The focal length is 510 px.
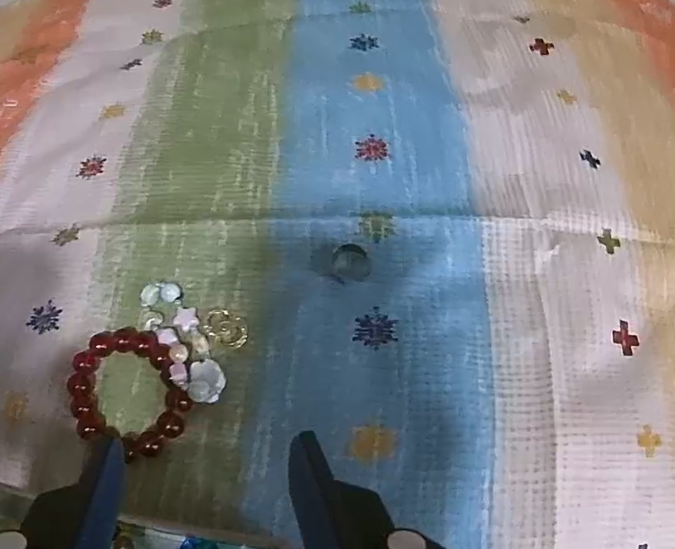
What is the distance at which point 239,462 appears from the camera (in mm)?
221

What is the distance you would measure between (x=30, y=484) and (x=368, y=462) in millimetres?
173

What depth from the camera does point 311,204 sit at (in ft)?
0.954

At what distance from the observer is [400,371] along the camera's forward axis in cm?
24.0

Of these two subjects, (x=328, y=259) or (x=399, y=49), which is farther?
(x=399, y=49)

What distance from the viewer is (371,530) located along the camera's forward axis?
0.084m

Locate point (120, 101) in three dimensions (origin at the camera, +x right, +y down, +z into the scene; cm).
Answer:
(-16.1, -13.9, 35.5)

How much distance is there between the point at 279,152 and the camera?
31.3cm

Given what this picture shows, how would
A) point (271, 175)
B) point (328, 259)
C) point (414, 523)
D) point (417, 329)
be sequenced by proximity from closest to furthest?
point (414, 523) < point (417, 329) < point (328, 259) < point (271, 175)

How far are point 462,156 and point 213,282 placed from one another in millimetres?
167

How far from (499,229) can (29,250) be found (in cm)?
28.9

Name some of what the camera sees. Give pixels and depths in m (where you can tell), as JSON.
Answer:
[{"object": "small dark round bead", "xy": [347, 259], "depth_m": 0.272}, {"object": "red bead bracelet", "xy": [127, 391]}]

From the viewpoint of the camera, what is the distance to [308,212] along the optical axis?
0.288 metres

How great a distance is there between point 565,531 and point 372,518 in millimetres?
159

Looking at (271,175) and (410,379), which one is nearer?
(410,379)

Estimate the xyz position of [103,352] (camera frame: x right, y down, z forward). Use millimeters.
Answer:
(-124, 41, 249)

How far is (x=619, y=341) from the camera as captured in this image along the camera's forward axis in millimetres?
242

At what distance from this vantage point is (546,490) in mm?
203
